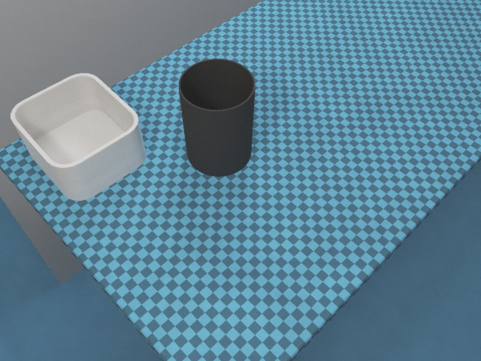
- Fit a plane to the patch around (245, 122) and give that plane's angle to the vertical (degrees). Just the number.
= 0
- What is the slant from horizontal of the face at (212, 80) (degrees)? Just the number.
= 90
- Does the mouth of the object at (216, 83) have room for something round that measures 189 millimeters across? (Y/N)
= N
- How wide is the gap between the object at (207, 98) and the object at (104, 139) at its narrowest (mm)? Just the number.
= 65
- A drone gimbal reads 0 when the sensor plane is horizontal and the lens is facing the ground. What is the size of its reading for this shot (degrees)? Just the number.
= 36
